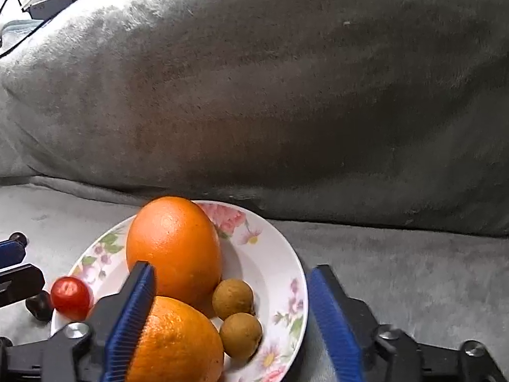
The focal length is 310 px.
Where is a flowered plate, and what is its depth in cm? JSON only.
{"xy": [257, 255], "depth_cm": 21.3}
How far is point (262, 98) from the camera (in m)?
0.189
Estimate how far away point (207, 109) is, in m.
0.205
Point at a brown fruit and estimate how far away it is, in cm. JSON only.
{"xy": [231, 296], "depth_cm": 18.4}
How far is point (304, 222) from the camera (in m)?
0.252
